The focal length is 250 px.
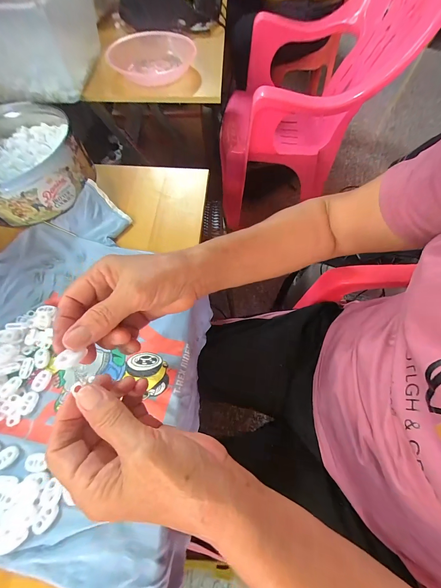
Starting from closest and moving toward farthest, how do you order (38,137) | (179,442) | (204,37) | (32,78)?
1. (179,442)
2. (38,137)
3. (32,78)
4. (204,37)

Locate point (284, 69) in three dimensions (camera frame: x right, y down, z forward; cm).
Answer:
(28.0, -97.9, 107.4)

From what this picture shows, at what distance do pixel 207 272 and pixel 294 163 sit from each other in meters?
0.748

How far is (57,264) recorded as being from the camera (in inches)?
13.49

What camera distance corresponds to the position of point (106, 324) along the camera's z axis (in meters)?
0.197

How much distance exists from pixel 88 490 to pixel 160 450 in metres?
0.049

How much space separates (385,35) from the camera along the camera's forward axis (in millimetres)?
636

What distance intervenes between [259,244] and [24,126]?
1.497ft

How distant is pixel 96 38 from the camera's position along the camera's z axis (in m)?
0.598

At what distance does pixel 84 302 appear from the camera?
0.698ft

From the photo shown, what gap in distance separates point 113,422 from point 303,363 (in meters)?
0.309

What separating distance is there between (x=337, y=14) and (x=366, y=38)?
133 mm

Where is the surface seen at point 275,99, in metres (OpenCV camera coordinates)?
(0.133, -0.470, 0.595)

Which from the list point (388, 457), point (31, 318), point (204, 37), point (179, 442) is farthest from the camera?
point (204, 37)

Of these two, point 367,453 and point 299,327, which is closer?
point 367,453

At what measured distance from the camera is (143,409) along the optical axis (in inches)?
8.74

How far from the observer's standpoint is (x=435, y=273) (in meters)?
0.199

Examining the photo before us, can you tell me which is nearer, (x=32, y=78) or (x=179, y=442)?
(x=179, y=442)

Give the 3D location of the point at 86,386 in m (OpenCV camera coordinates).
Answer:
(-0.097, 0.067, 0.180)

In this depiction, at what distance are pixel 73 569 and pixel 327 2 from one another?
4.760 feet

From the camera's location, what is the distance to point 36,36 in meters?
0.453

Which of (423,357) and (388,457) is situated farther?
(388,457)

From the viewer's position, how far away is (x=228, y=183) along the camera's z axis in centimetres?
93.7
